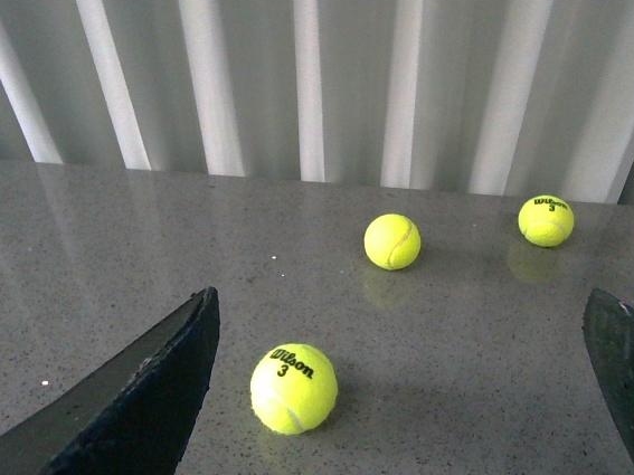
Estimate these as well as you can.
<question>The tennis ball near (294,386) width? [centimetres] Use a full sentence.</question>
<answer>The real-world width of the tennis ball near (294,386) is close to 7 centimetres.</answer>
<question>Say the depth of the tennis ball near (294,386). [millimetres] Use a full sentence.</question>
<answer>From where the picture was taken, the tennis ball near (294,386) is about 329 millimetres away.</answer>
